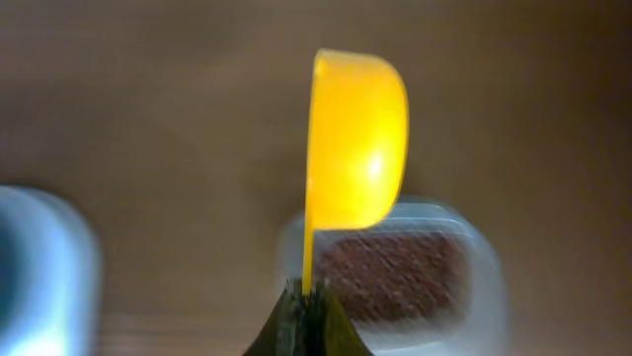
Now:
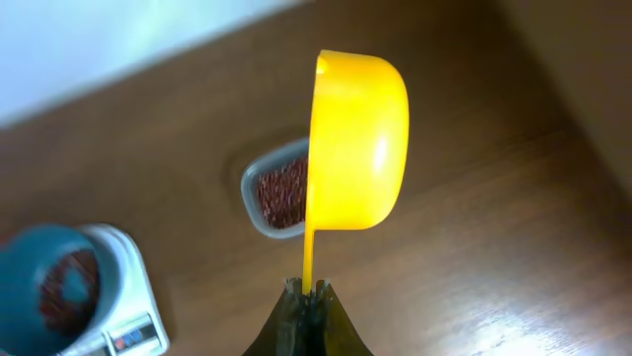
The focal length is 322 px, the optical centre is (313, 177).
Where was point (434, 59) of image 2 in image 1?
out of view
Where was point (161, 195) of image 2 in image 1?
[156, 177]
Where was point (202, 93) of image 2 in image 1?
[279, 42]
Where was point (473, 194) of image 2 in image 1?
out of view
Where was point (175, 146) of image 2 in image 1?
[205, 109]
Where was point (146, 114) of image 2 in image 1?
[179, 36]
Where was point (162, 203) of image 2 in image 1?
[153, 190]
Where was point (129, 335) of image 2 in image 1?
out of view
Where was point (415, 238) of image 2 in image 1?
out of view
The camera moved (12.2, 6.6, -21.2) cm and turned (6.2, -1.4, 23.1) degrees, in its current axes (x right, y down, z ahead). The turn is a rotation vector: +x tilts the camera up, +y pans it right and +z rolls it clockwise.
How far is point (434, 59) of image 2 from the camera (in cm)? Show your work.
Match in image 1: out of view, so can't triangulate
Depth ≈ 56.0 cm
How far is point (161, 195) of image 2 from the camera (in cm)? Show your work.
Match in image 1: (156, 177)
Lens distortion: small
With the camera's turn undone = (156, 177) rotated by (-6.2, 1.4, -23.1) degrees = (183, 271)
Parallax in y = 271 − 195 = 76 px
Pixels from centre = 271 − 177 = 94 px
Depth = (focal length × move down − pixels from centre × move ahead) / parallax = (322 × 6.6 − 94 × (-21.2)) / 76 = (2125.2 − (-1992.8)) / 76 = 4118 / 76 = 54.2 cm
